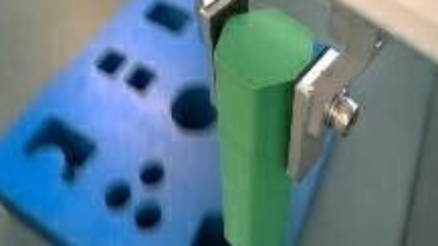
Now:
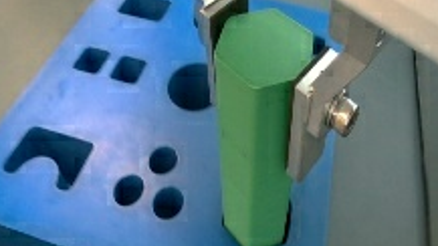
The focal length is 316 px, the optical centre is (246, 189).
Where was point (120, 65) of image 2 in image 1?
[133, 70]
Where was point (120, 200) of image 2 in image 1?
[108, 200]
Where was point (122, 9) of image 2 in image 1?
[146, 13]
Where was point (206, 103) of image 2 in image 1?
[210, 118]
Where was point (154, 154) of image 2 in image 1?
[145, 163]
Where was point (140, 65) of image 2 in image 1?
[152, 73]
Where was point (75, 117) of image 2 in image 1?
[87, 114]
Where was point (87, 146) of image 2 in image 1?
[91, 143]
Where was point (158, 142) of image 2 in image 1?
[151, 153]
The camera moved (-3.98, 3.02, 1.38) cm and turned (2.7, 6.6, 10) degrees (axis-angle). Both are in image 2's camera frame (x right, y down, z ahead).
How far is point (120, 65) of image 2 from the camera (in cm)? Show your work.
In image 1: (133, 70)
Lens distortion: small, but non-square pixels can throw off triangulation
Depth by eye: about 25.5 cm
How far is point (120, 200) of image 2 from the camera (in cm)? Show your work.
In image 1: (108, 200)
Lens distortion: small
Corrected for the turn = (108, 200) rotated by (-2.7, -6.6, -10) degrees = (67, 245)
Disparity in x = 67 - 120 = -53 px
Pixels from centre = 67 - 246 = -179 px
Depth = (focal length * move right - pixels from centre * move ahead) / disparity = (316 * (-3.98) - (-179) * 1.38) / (-53) = (-1257.68 - (-247.02)) / (-53) = -1010.66 / (-53) = 19.1 cm
